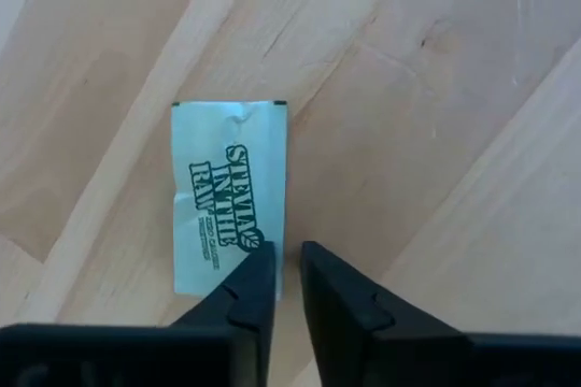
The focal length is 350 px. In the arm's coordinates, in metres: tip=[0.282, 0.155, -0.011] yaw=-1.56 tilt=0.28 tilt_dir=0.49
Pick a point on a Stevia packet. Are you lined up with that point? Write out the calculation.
Stevia packet: at (225, 194)
Where the gripper would land: (277, 258)
Gap right in the image ≈ -0.016 m
Gap up in the image ≈ 0.021 m
Image right, in the arm's axes = (cos(yaw), sin(yaw)) = (cos(-1.56), sin(-1.56)) = (0.011, -1.000)
Image up, in the arm's axes = (-sin(yaw), cos(yaw)) = (1.000, 0.011)
Move = gap right * image right + gap up * image up = -0.016 * (0.011, -1.000) + 0.021 * (1.000, 0.011) = (0.021, 0.016) m
Target = tip + move = (0.282, 0.155) + (0.021, 0.016) = (0.303, 0.171) m
Length of the move = sqrt(0.021^2 + 0.016^2) = 0.026 m
Lined up (within 0.02 m)? 0.026 >= 0.02, so no
